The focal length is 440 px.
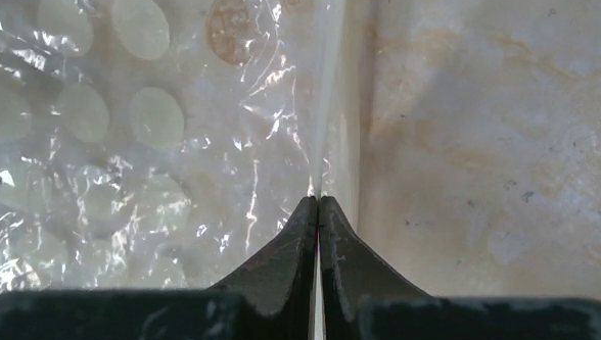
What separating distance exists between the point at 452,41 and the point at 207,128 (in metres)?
0.108

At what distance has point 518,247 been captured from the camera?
156 mm

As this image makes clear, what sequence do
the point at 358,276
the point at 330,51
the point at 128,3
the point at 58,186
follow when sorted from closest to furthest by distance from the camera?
the point at 358,276 → the point at 330,51 → the point at 128,3 → the point at 58,186

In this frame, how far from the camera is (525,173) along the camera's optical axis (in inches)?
5.79

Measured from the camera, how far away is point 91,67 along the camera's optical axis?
0.211 m

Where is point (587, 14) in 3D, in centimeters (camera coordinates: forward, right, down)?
(12.5, 8.7, -4.7)

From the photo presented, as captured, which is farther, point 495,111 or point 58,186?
point 58,186

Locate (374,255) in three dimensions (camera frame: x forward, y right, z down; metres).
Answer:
(0.095, 0.016, 0.018)

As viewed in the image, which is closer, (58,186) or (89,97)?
(89,97)

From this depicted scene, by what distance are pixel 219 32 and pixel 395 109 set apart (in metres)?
0.078

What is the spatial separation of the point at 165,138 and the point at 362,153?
0.307ft

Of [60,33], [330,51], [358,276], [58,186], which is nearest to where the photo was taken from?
[358,276]

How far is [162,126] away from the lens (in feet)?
0.672

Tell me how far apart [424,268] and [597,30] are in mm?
103

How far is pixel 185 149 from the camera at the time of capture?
204 mm

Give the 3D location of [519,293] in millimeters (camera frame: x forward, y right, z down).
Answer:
(162, 82, 46)

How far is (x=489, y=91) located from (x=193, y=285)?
167 mm

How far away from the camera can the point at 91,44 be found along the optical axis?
0.676 feet

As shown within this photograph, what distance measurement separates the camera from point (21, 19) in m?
0.218

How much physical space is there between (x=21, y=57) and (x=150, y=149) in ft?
0.275

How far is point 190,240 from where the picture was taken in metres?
0.220

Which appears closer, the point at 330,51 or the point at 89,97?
the point at 330,51

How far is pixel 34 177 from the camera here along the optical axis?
0.250 m
